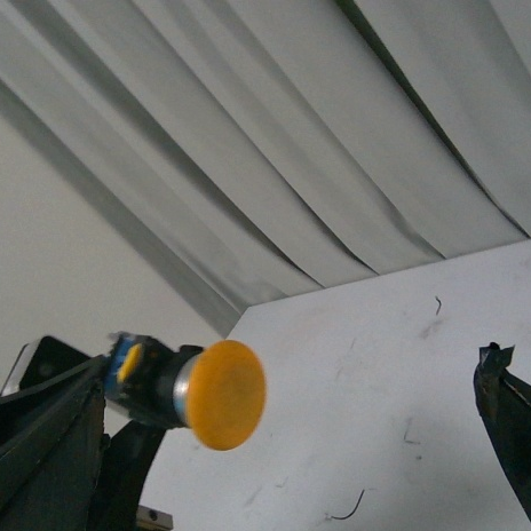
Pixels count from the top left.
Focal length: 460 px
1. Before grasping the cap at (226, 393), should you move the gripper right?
No
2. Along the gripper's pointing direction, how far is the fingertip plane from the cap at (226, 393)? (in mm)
46
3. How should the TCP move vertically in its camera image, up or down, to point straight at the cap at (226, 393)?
down
